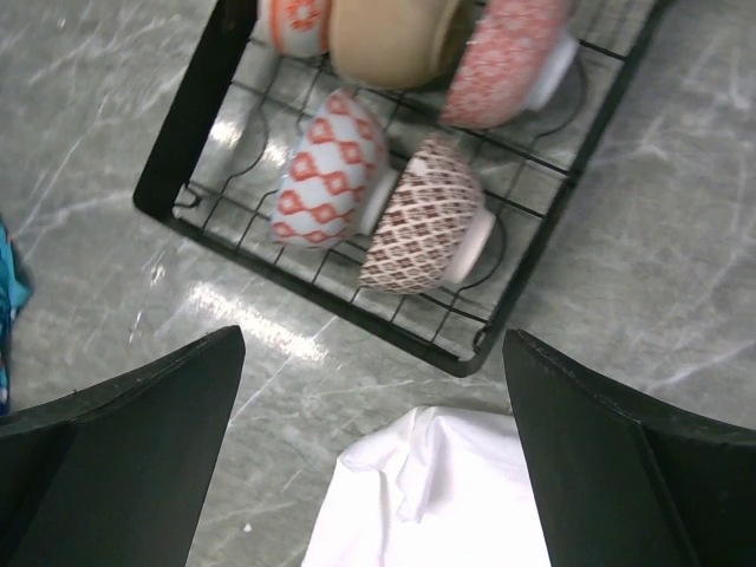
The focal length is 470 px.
Question: Distance the end effector must still advance to draw level with the rack located at [177, 195]?
Answer: Roughly 24.2cm

Question: sideways offset the rack located at [177, 195] vs gripper
Answer: Left by 18.5cm

